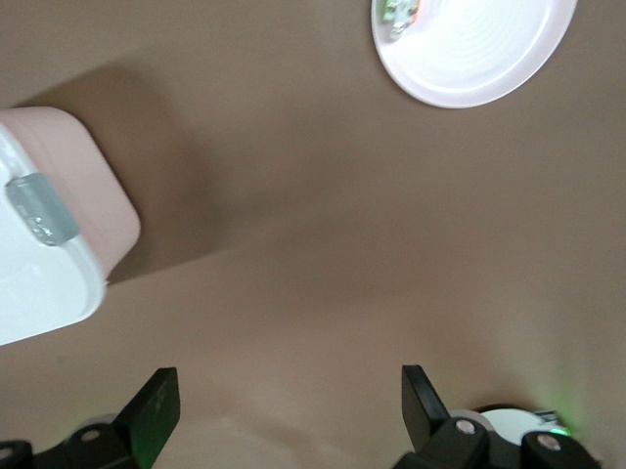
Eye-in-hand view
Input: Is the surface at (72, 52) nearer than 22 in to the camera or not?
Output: Yes
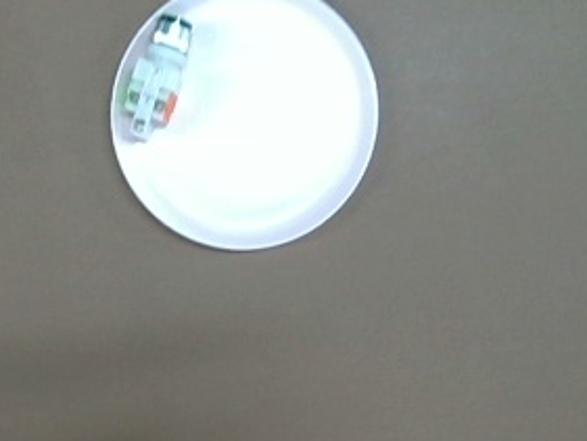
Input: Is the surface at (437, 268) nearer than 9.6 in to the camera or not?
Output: No
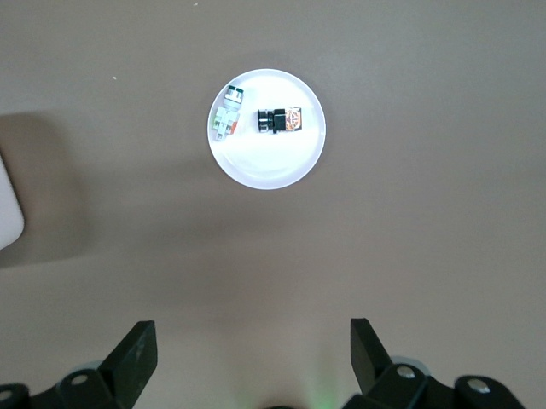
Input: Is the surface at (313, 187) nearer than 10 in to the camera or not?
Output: No
